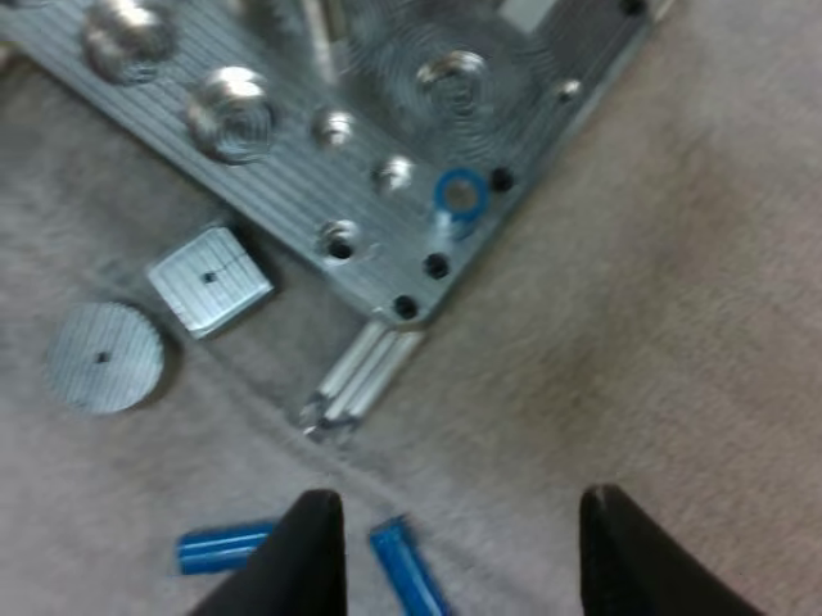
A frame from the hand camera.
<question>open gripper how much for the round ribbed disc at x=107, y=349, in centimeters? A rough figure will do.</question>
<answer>around 5 centimeters</answer>
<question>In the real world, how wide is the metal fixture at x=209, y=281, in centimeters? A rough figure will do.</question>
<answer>around 4 centimeters</answer>
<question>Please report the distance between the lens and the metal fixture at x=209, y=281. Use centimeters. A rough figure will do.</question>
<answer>around 35 centimeters</answer>
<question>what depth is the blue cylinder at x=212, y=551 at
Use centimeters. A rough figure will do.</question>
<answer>around 35 centimeters</answer>
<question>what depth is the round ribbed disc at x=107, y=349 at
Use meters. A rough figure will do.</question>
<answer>around 0.34 meters</answer>
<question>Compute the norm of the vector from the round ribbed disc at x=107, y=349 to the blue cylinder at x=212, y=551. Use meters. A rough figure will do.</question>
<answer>around 0.10 meters</answer>
